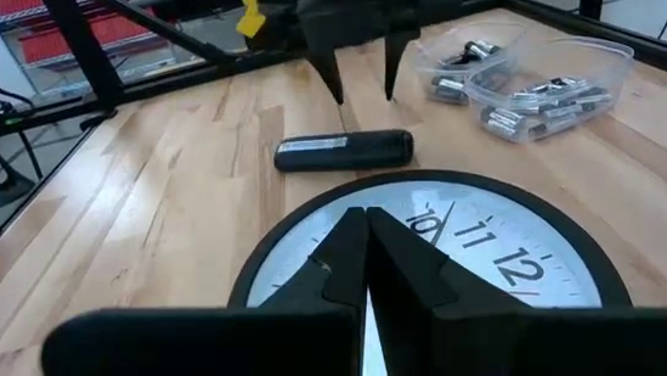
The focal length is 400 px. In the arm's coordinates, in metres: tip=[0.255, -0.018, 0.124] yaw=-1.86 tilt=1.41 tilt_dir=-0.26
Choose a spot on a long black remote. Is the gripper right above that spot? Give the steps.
Long black remote: at (369, 150)
Spot straight below the gripper: below the image
Error right in the image ≈ 0.005 m
Error up in the image ≈ 0.236 m
Image right, in the arm's axes = (cos(yaw), sin(yaw)) = (cos(-1.86), sin(-1.86)) = (-0.285, -0.958)
Image up, in the arm's axes = (-sin(yaw), cos(yaw)) = (0.958, -0.285)
Move = error right × image right + error up × image up = 0.005 × (-0.285, -0.958) + 0.236 × (0.958, -0.285) = (0.225, -0.072) m
Goal = tip + move = (0.255, -0.018) + (0.225, -0.072) = (0.480, -0.090) m
Length of the move = √(0.225² + (-0.072)²) = 0.236 m
Lined up (within 0.02 m)? 0.236 ≥ 0.02, so no
